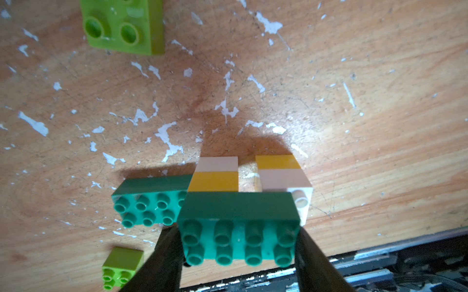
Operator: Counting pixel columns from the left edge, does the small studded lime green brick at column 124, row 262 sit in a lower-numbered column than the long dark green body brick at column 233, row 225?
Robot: yes
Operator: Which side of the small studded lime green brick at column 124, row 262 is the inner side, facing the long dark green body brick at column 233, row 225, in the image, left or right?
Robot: right
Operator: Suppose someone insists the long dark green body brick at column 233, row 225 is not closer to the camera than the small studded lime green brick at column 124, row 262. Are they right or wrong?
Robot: wrong
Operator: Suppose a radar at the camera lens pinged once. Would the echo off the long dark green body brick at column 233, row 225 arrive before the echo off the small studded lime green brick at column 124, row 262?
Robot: yes
